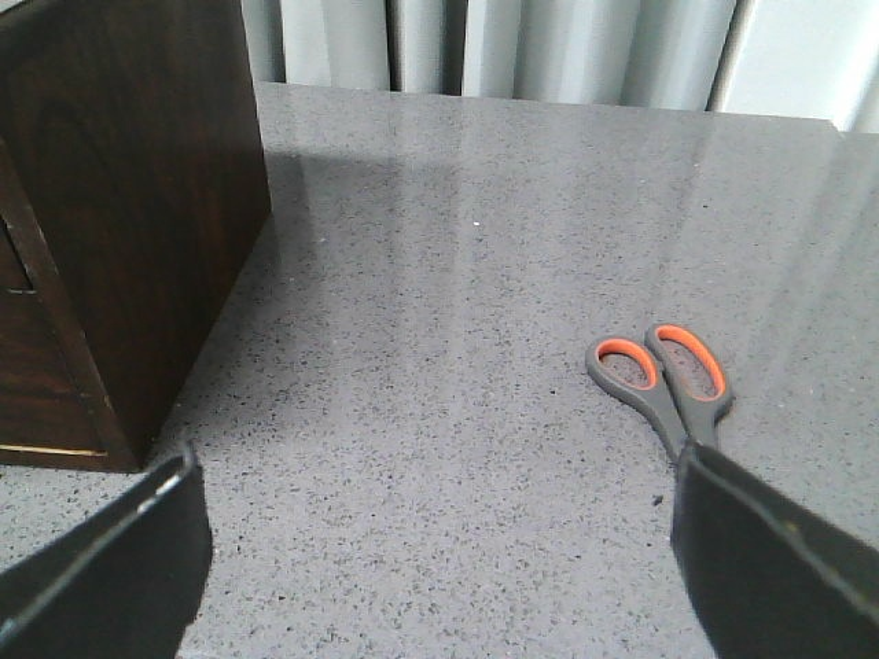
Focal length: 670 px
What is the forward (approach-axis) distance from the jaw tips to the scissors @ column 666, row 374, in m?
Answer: ~0.253 m
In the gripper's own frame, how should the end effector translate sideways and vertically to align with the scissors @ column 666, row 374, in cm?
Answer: right 13.1 cm, down 9.8 cm
